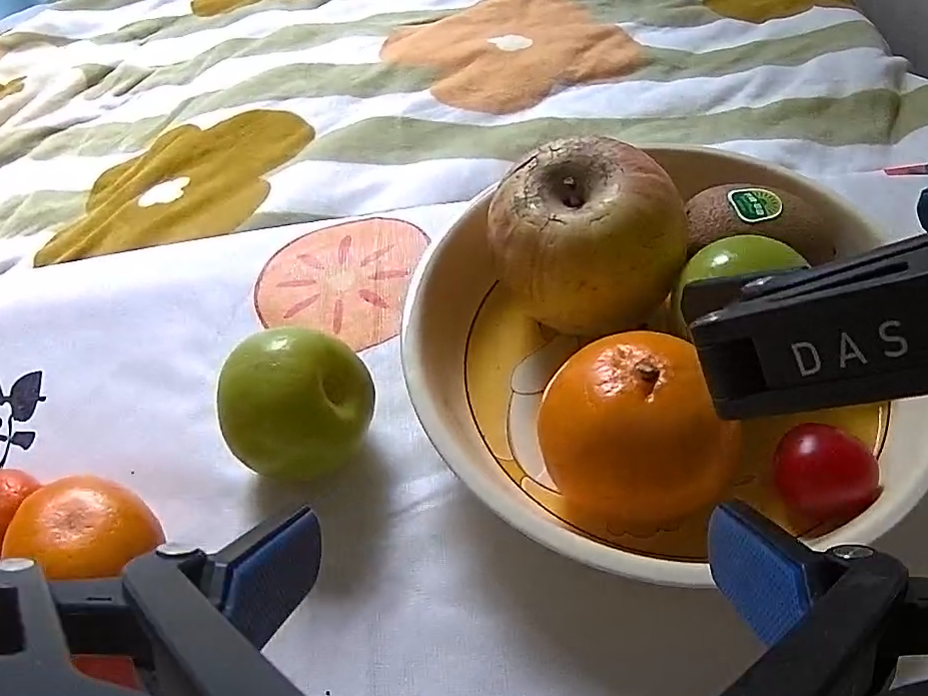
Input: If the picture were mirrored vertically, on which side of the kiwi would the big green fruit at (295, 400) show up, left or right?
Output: left
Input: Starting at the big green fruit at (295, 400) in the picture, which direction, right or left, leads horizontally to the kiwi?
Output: right
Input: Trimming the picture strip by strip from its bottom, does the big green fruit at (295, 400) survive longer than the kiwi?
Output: no
